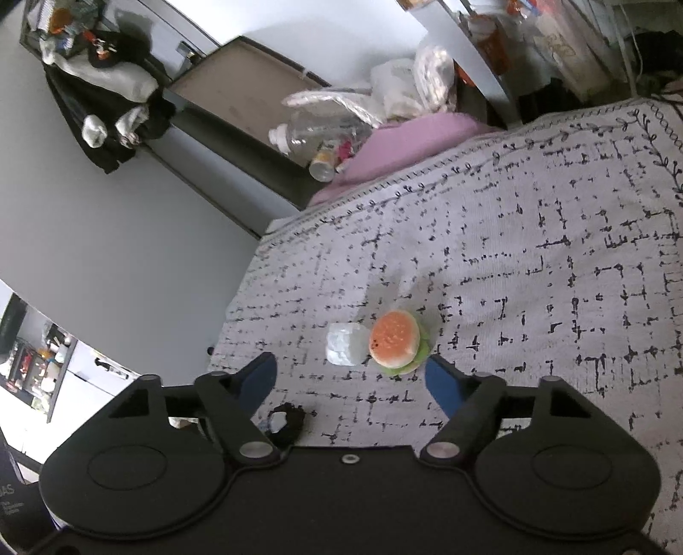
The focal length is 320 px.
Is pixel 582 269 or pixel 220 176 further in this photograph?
pixel 220 176

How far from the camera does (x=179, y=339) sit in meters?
1.31

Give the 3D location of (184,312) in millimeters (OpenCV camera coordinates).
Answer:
(-777, 147, 1347)

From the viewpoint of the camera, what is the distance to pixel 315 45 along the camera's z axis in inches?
28.28

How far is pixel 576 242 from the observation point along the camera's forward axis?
8.30 inches

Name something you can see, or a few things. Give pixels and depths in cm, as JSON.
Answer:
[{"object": "burger", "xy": [395, 340], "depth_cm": 26.2}, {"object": "tissue pack", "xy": [346, 344], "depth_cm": 29.8}, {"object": "black cloth", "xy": [286, 423], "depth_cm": 31.8}]

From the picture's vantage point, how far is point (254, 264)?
61.6 centimetres

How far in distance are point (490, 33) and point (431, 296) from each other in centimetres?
47.3

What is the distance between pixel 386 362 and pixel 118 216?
142.9cm

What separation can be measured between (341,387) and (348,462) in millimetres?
272

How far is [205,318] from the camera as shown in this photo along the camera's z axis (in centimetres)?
142.3

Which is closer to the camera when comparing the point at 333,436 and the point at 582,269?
the point at 582,269

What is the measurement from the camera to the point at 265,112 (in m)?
0.70

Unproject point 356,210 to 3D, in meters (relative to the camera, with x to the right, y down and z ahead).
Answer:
(0.009, -0.101, 0.451)

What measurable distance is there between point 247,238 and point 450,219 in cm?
150.2

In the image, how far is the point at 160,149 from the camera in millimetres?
1244

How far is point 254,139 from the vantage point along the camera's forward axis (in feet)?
2.11

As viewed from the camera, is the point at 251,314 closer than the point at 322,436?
No
